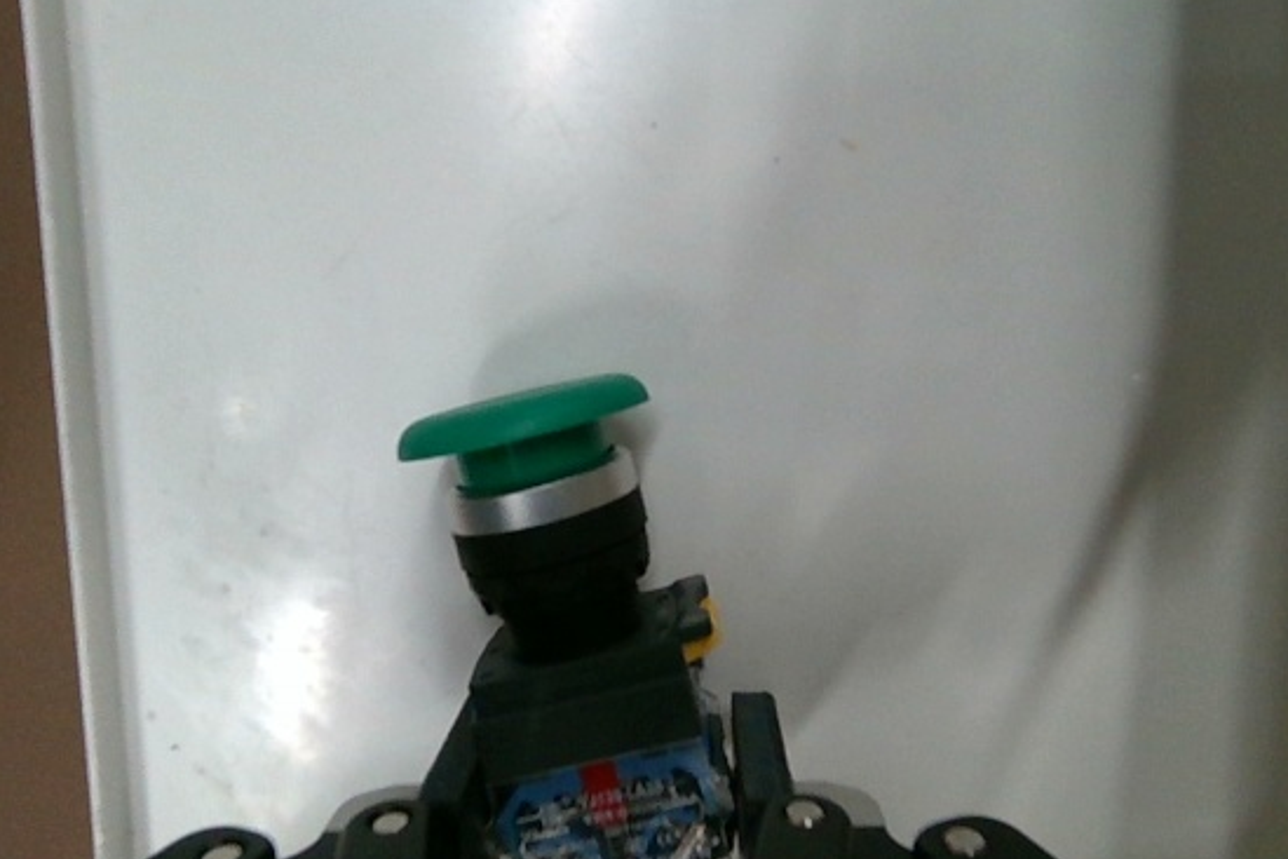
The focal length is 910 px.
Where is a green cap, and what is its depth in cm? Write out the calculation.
Location: (536, 437)
Edges: (516, 395), (538, 484)
Size in the image = √((538 − 516)² + (484 − 395)²) = 92 px
Actual size ≈ 1.3 cm
Depth = focal length × actual size / size in the image = 910 × 1.3 / 92 = 12.9 cm
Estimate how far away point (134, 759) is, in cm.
16.5
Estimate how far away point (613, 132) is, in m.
0.157
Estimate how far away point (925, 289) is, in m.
0.162
